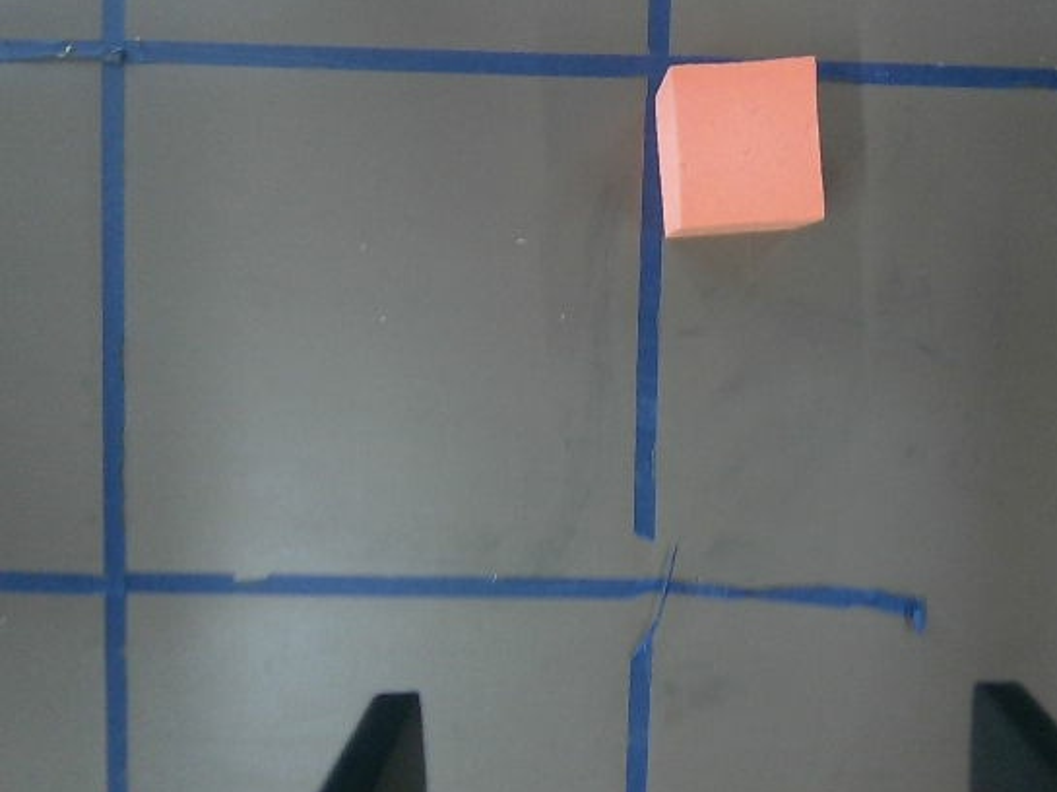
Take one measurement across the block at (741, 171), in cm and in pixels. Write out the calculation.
Physical size: about 6.5 cm
Endpoints: (734, 63), (745, 231)
Apparent size = sqrt((745 - 734)^2 + (231 - 63)^2) = 168 px
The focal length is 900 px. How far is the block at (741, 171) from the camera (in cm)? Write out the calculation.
Distance from the camera = focal length * physical size / apparent size = 900 * 6.5 / 168 = 34.8 cm
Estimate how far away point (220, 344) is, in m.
0.408
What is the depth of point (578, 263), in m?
0.411
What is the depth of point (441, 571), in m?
0.418
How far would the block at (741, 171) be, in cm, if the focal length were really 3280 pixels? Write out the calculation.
Distance from the camera = focal length * physical size / apparent size = 3280 * 6.5 / 168 = 126.9 cm
